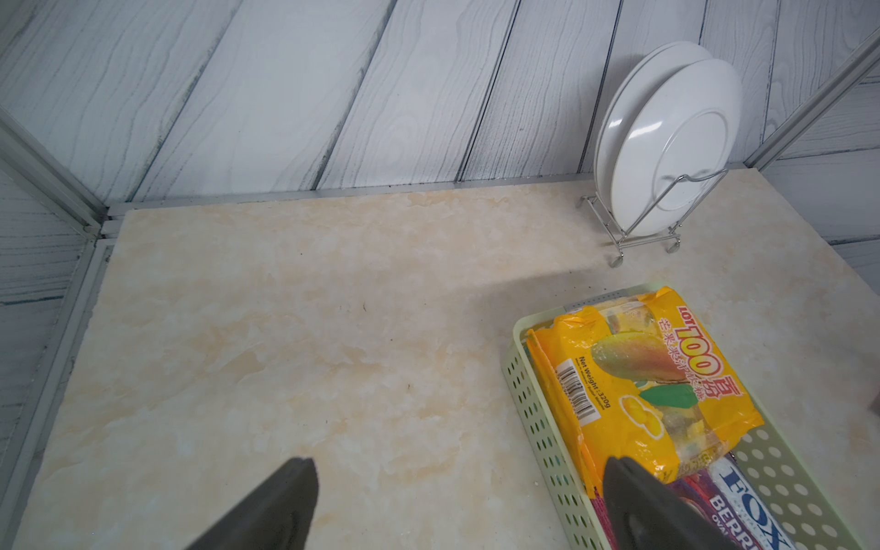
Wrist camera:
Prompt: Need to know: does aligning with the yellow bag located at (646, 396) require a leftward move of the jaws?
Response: no

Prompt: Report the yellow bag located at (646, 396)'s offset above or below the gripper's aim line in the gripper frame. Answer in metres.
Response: down 0.093

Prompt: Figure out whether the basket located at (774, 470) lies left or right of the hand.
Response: right

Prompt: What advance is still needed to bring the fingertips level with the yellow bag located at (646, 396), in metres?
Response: 0.122

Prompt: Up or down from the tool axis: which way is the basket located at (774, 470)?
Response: down

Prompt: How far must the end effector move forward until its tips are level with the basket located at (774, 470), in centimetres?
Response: 11.5

